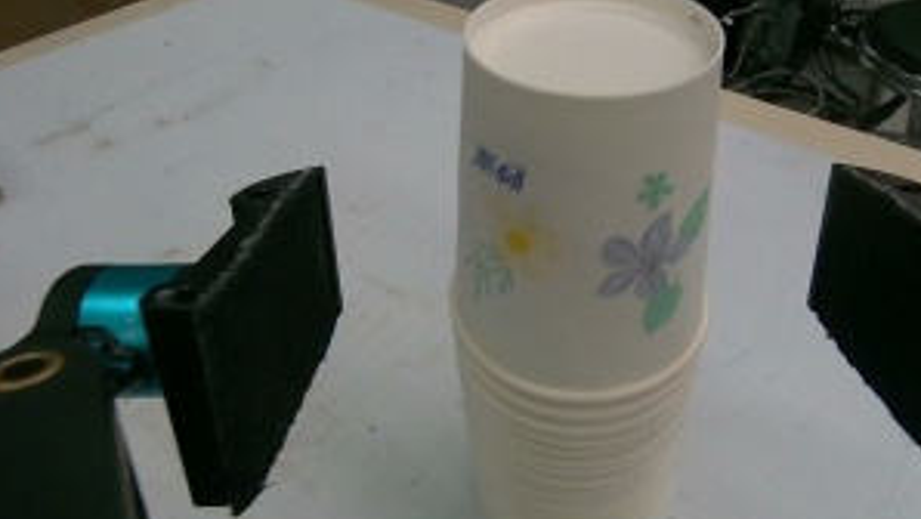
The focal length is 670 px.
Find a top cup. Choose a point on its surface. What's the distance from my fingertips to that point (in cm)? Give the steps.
Where the fingertips would meet: at (575, 282), depth ≈ 11.2 cm
Top cup: at (591, 50), depth ≈ 13.7 cm
Ahead = object depth − fingertip depth = 13.7 − 11.2 = 2.5 cm
Right of the fingertips ≈ 0.5 cm
Down from the fingertips ≈ -4.6 cm
Distance = √(ahead² + right² + down²) = √(2.5² + 0.5² + (-4.6)²) = 5.3 cm
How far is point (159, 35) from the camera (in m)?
0.58
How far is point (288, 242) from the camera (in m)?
0.09
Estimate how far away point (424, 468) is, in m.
0.27
